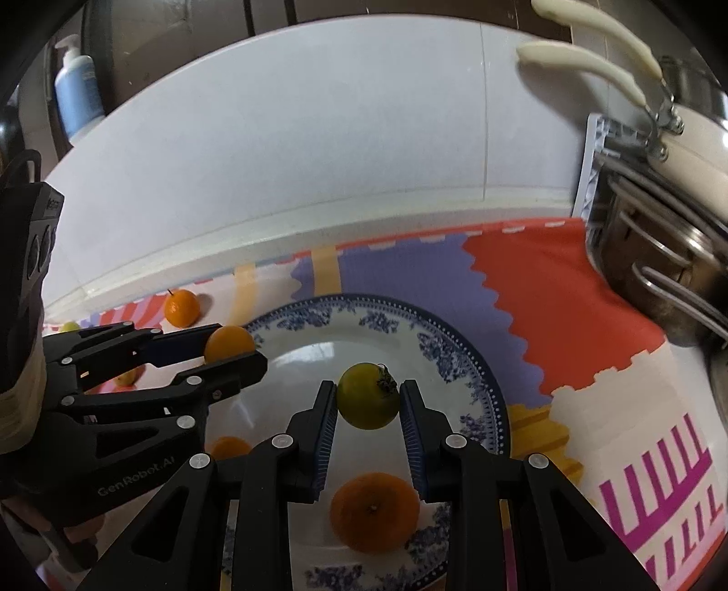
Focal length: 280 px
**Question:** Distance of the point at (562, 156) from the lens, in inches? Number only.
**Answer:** 9.0

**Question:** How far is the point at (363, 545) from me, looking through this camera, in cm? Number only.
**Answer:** 9.1

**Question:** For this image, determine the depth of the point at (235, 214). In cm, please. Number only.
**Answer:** 25.4

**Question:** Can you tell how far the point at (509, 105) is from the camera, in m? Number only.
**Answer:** 0.193

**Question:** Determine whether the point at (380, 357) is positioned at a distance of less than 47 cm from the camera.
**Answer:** yes

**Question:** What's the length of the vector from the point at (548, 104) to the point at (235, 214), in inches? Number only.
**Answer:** 13.9

